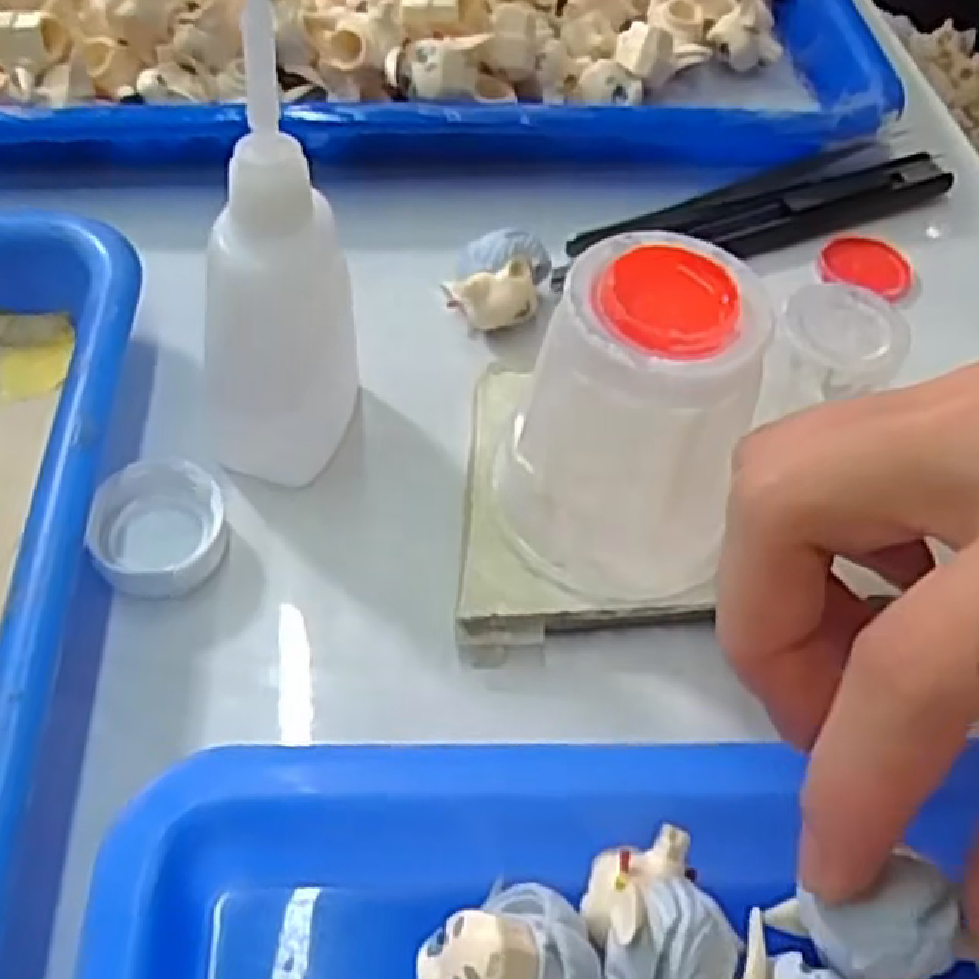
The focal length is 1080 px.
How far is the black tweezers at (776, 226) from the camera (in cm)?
32.4
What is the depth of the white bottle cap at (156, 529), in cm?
24.4
